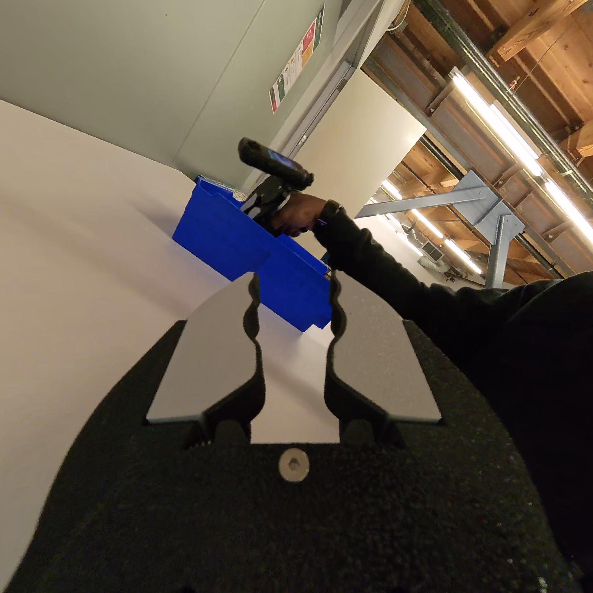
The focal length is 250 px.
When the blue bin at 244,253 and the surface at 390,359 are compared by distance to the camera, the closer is the surface at 390,359.
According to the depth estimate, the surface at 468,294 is 0.47 meters from the camera.
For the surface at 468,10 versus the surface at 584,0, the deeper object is the surface at 468,10.
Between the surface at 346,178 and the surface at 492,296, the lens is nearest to the surface at 492,296.
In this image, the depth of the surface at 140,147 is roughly 0.70 meters.
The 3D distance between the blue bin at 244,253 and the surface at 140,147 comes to 0.60 meters.
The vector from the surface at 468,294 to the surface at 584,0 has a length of 2.70 meters.
